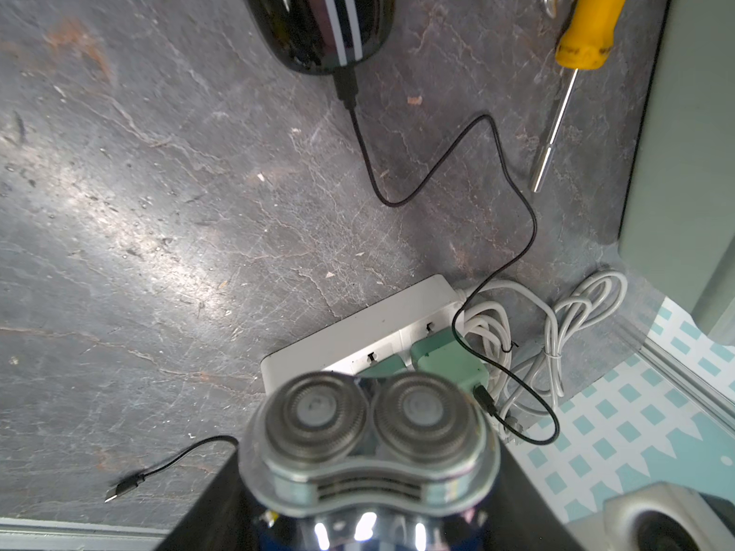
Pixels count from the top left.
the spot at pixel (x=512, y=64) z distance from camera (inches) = 7.0
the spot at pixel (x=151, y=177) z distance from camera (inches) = 5.5
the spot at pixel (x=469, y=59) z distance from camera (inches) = 6.5
